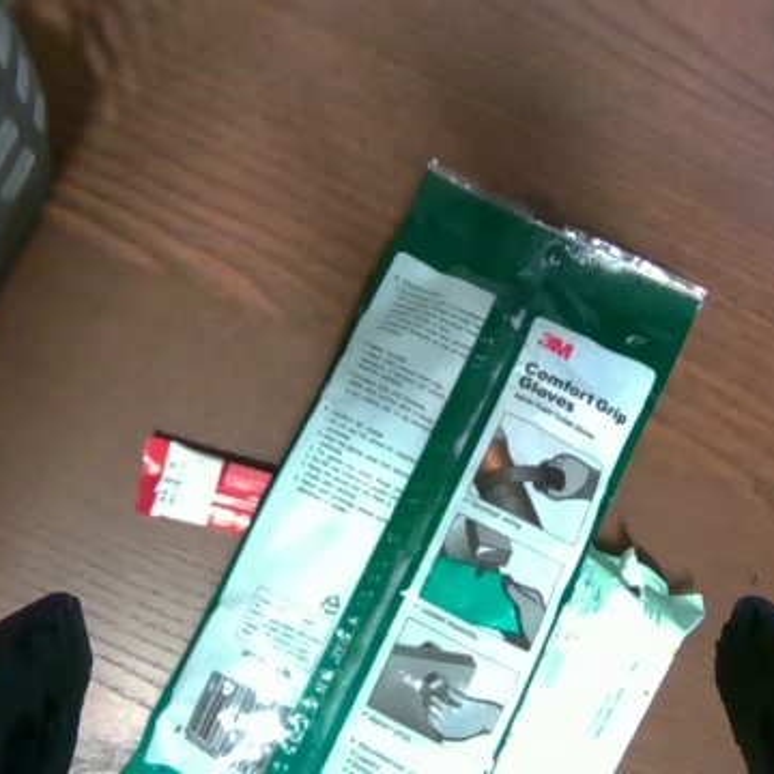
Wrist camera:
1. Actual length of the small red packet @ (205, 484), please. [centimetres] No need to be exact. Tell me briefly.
In real life, the small red packet @ (205, 484) is about 5 cm long.
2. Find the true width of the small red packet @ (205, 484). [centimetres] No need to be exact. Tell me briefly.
The breadth of the small red packet @ (205, 484) is about 3 cm.
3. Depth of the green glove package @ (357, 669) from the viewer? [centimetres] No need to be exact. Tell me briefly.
Relative to the camera, the green glove package @ (357, 669) sits at a depth of 28 cm.
